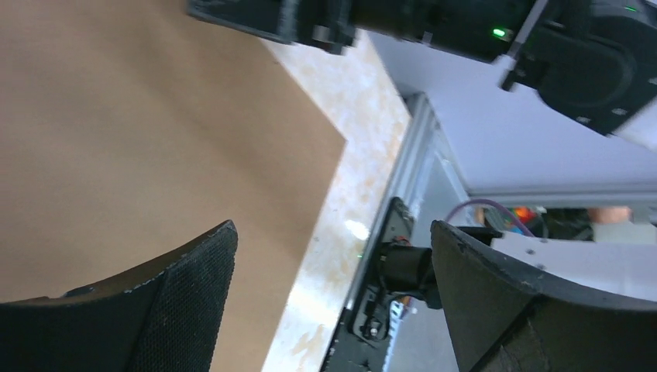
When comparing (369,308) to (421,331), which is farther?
(421,331)

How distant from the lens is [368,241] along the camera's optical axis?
443mm

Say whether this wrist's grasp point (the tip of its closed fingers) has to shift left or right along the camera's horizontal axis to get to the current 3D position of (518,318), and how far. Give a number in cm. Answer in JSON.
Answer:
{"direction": "right", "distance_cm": 4.3}

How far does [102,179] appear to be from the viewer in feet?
0.69

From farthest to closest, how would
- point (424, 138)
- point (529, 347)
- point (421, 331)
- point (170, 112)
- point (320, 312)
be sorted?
point (424, 138), point (421, 331), point (320, 312), point (170, 112), point (529, 347)

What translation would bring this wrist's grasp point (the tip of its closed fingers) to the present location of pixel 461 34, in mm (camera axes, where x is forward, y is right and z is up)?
(62, 81, 116)

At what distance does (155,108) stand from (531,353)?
25.6cm

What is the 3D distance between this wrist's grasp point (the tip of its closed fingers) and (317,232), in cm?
22.1

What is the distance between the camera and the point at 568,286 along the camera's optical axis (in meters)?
0.08

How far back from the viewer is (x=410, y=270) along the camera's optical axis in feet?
1.34

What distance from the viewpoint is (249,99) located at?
0.993 feet

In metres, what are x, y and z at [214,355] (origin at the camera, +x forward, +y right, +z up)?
(0.266, -0.095, -0.135)

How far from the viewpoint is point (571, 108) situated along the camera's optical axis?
0.20 metres

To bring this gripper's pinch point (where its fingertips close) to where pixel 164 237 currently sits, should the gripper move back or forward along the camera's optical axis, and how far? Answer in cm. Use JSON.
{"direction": "forward", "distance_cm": 9.0}

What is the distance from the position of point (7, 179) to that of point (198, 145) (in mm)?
113

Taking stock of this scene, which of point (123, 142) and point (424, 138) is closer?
point (123, 142)

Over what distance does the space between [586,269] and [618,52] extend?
20.7cm

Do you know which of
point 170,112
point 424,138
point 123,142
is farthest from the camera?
point 424,138

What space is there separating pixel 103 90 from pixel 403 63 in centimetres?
46.3

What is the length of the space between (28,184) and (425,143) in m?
0.53

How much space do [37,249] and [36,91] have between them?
0.09 meters

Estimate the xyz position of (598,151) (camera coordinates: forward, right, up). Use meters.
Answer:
(0.562, 0.449, 0.059)

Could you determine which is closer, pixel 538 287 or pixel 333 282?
pixel 538 287

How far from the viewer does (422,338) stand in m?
0.54

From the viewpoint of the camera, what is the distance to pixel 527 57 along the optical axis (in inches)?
7.46

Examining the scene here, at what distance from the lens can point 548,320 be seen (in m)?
0.07

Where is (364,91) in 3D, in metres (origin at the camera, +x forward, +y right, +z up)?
(0.451, 0.041, 0.127)
